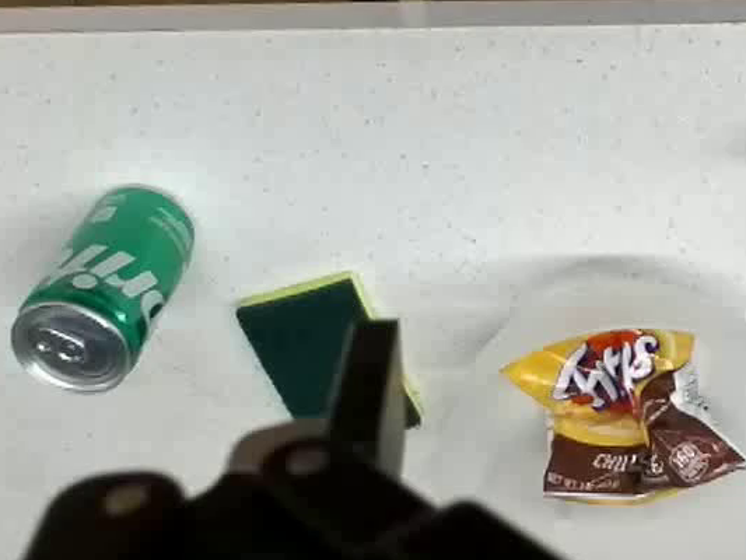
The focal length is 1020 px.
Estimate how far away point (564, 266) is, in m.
0.556
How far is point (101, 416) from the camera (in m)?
0.630
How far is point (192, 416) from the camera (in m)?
0.627
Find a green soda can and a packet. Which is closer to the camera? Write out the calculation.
Green soda can: at (87, 315), depth ≈ 45.3 cm
Packet: at (640, 448), depth ≈ 56.7 cm
Depths: 45.3 < 56.7
Answer: green soda can
